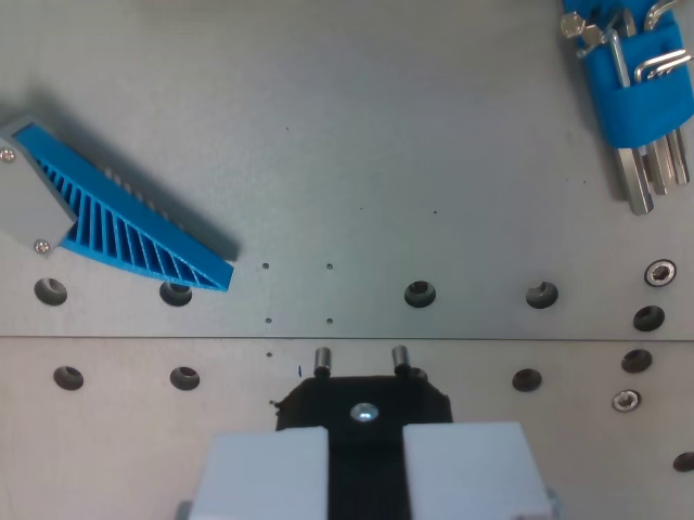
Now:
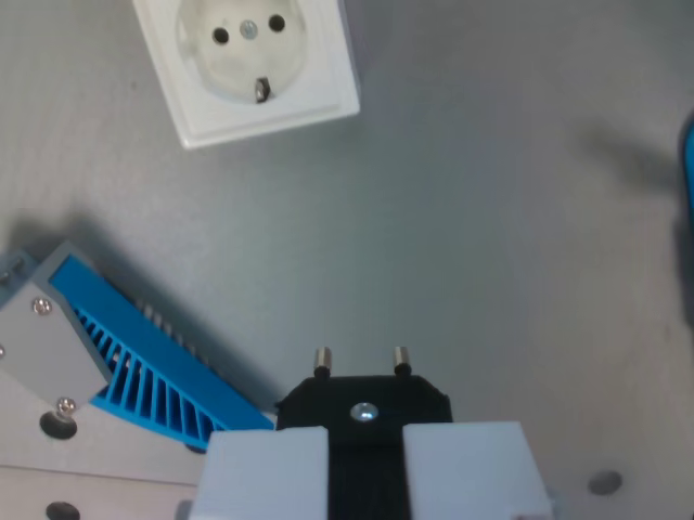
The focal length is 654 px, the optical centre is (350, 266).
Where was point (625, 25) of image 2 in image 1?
out of view
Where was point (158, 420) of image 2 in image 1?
[124, 259]
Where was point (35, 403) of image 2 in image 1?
[28, 270]
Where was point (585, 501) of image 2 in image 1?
[523, 319]
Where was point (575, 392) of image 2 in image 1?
[493, 212]
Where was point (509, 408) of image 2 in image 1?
[437, 234]
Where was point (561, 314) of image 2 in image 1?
[466, 136]
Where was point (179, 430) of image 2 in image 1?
[144, 266]
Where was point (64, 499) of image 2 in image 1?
[67, 364]
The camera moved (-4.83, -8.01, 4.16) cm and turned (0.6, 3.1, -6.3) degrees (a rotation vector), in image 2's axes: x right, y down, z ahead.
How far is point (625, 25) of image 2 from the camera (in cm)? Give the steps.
Same point in image 1: out of view, so can't triangulate
Depth ≈ 24.8 cm
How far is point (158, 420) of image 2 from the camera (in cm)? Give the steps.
Same point in image 1: (124, 259)
Lens distortion: small
Without the rotation = (124, 259) rotated by (-0.6, -3.1, 6.3) degrees = (86, 239)
Disparity in y = 239 − 420 = -181 px
Pixels from centre = 239 − 266 = -27 px
Depth = (focal length × move down − pixels from centre × move ahead) / disparity = (654 × (-8.01) − (-27) × 4.16) / (-181) = (-5238.54 − (-112.32)) / (-181) = -5126.22 / (-181) = 28.3 cm
